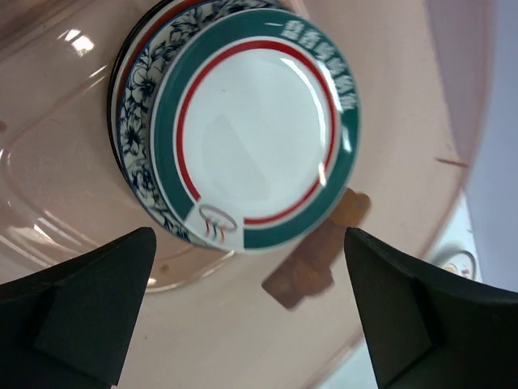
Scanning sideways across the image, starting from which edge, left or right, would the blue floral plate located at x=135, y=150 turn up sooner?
left
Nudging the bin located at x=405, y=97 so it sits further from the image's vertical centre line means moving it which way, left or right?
right
